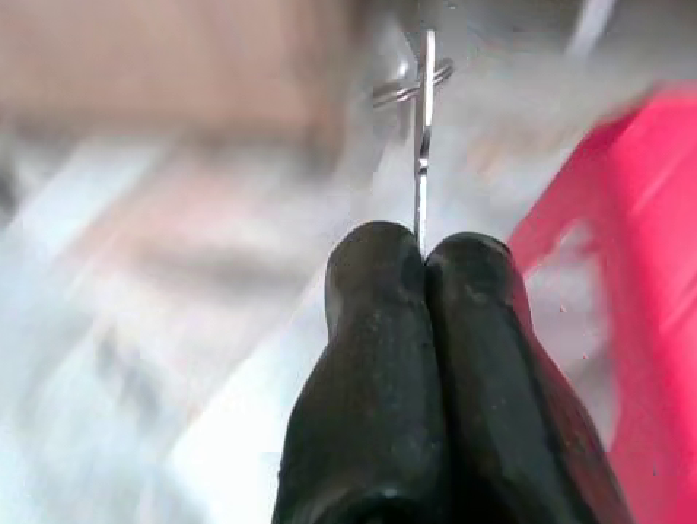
When the point at (548, 390) and the point at (477, 45) are compared by camera distance, the farther is the point at (477, 45).
Judging by eye, the point at (59, 499) is 0.709 meters from the camera.
In terms of distance to the camera, between the point at (38, 177) and the point at (232, 466) the larger belongs to the point at (38, 177).
The estimated depth of the point at (105, 278) from the camera is 0.821 meters.
Seen from the camera, the point at (448, 269) lies at a depth of 0.086 meters.
